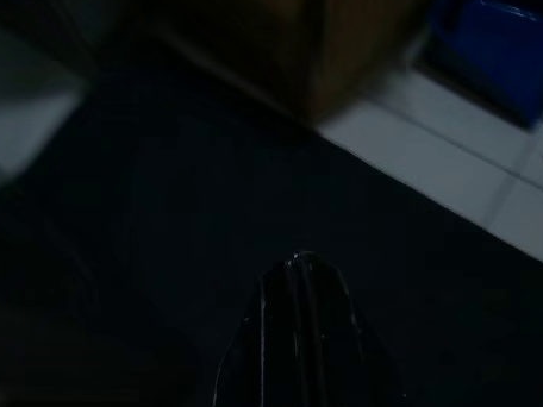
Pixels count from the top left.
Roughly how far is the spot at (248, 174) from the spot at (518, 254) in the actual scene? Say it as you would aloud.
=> forty-six centimetres
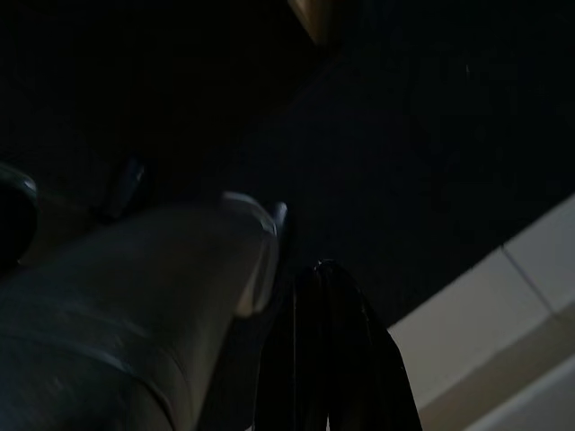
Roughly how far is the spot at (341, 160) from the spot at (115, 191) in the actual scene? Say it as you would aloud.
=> thirty-nine centimetres
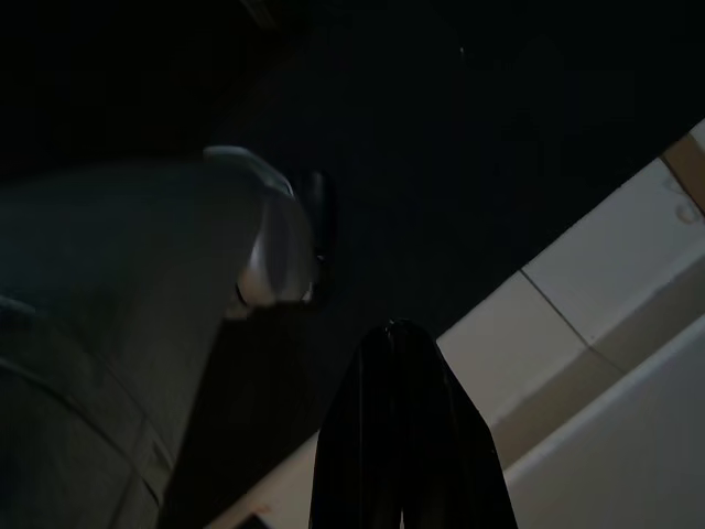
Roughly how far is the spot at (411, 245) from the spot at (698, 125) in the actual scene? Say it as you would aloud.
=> forty-one centimetres
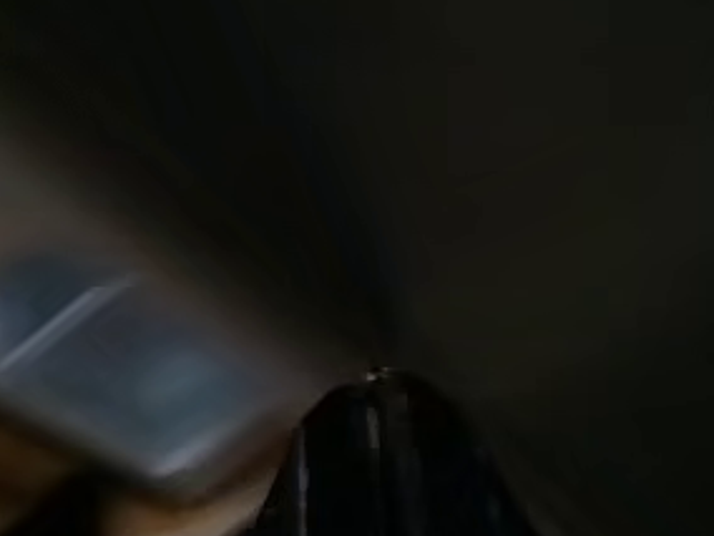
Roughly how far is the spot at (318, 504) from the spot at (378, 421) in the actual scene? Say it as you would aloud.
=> one centimetre
